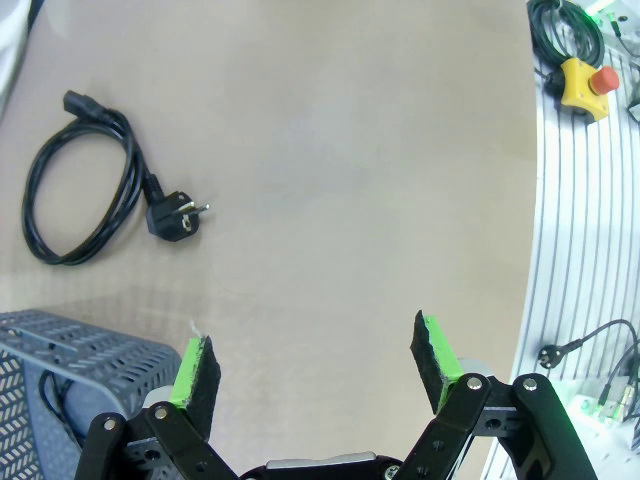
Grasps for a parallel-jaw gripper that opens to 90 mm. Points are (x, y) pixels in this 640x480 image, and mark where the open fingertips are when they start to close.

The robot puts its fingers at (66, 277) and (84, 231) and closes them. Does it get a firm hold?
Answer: Yes

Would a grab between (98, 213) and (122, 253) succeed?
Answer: Yes

